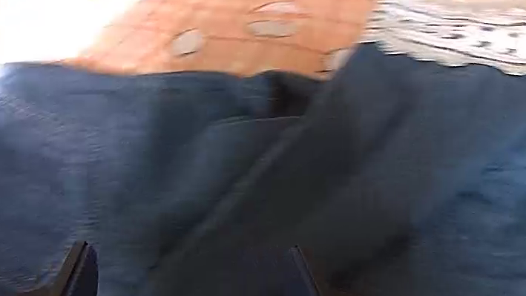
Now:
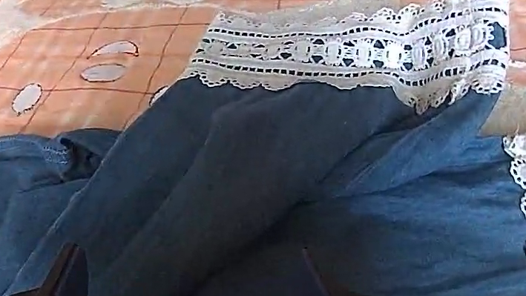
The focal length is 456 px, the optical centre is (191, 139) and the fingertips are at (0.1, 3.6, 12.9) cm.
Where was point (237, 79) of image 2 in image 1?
[413, 51]
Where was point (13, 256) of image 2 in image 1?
[213, 186]
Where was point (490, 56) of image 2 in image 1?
out of view
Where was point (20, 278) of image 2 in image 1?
[223, 208]
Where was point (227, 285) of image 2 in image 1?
[432, 235]
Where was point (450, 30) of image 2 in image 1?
out of view
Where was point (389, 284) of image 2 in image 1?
out of view
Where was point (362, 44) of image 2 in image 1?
[524, 37]
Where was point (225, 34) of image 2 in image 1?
[398, 9]
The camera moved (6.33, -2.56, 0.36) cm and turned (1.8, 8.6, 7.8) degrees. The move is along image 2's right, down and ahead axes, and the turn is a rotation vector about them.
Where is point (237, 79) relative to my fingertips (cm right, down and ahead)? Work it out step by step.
Same point in image 1: (413, 51)
Lens distortion: too large to triangulate
Depth by eye ≈ 27.2 cm
Right of the camera = (x − centre x) × depth ÷ focal length = (237 − 191) × 27.2 ÷ 456 = 2.7 cm
Down from the camera = (y − centre y) × depth ÷ focal length = (79 − 139) × 27.2 ÷ 456 = -3.6 cm
Offset = (right, down, depth) − fingertips = (2.7, -3.6, 27.2) − (0.1, 3.6, 12.9) = (2.6, -7.2, 14.3) cm
Between the fingers? no
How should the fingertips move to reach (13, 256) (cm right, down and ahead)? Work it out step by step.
Same point in image 1: (213, 186)
Lens distortion: too large to triangulate
Depth by eye ≈ 20.7 cm
Right of the camera ≈ -8.7 cm
Down from the camera ≈ 5.7 cm
Offset = (right, down, depth) − fingertips = (-8.7, 5.7, 20.7) − (0.1, 3.6, 12.9) = (-8.8, 2.1, 7.8) cm
Between the fingers? no
